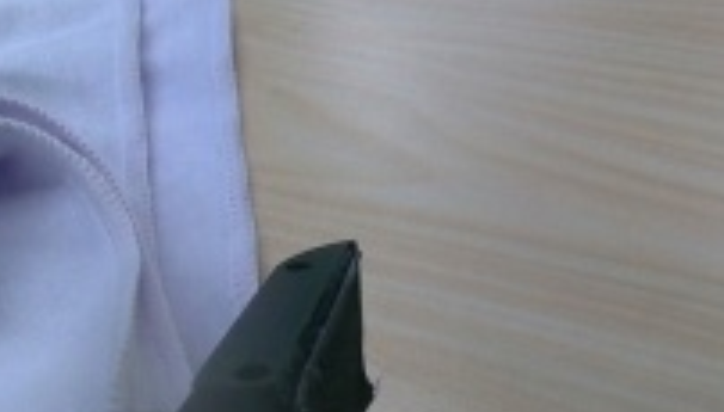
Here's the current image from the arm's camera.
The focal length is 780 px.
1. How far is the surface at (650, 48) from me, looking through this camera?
It's 235 mm away.
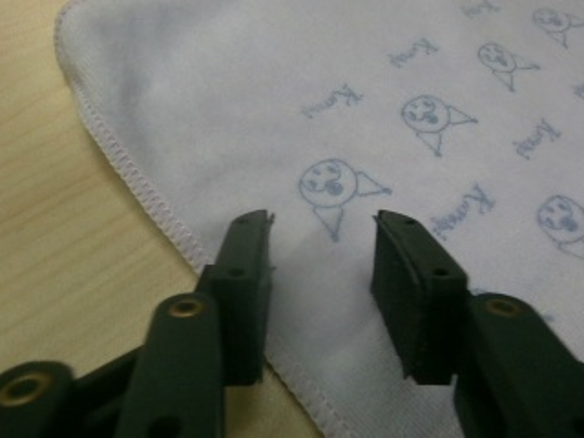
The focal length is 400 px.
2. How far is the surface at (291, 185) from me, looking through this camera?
It's 122 mm away.
